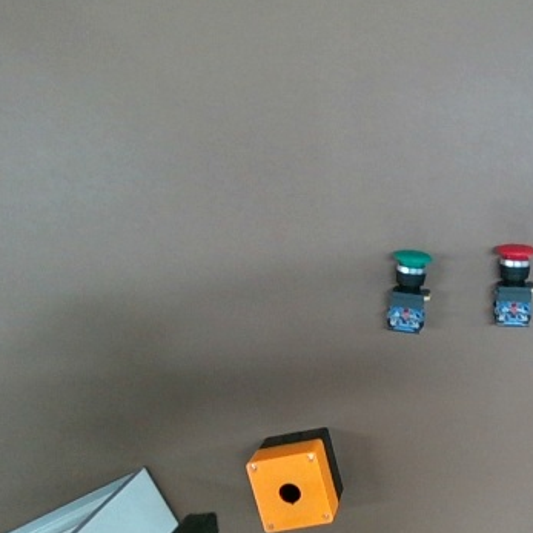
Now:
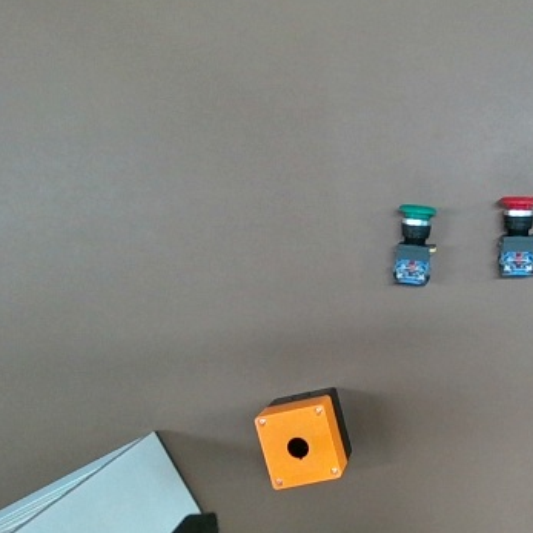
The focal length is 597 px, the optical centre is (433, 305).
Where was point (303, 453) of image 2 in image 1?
[295, 499]
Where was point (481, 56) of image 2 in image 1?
[480, 100]
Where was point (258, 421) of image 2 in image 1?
[250, 467]
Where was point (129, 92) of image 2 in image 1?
[116, 129]
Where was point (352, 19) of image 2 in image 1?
[347, 58]
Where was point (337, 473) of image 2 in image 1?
[328, 518]
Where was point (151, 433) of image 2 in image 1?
[141, 470]
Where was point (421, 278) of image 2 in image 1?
[415, 326]
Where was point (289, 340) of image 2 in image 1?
[281, 381]
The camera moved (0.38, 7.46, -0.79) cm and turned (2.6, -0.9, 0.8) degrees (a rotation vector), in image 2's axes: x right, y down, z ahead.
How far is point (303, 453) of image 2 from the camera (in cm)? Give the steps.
Match in image 1: (295, 499)
Lens distortion: small
Corrected for the turn = (295, 499) rotated by (-2.6, 0.9, -0.8) degrees = (306, 531)
Parallax in y = 531 - 453 = 78 px
Pixels from centre = 531 - 305 = 226 px
Depth = (focal length * move down - pixels from centre * move ahead) / parallax = (597 * 7.46 - 226 * (-0.79)) / 78 = (4453.62 - (-178.54)) / 78 = 4632.16 / 78 = 59.4 cm
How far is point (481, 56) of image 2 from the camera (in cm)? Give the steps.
Match in image 1: (480, 100)
Lens distortion: small
Corrected for the turn = (480, 100) rotated by (-2.6, 0.9, -0.8) degrees = (486, 129)
Parallax in y = 129 - 56 = 73 px
Pixels from centre = 129 - 305 = -176 px
Depth = (focal length * move down - pixels from centre * move ahead) / parallax = (597 * 7.46 - (-176) * (-0.79)) / 73 = (4453.62 - 139.04) / 73 = 4314.58 / 73 = 59.1 cm
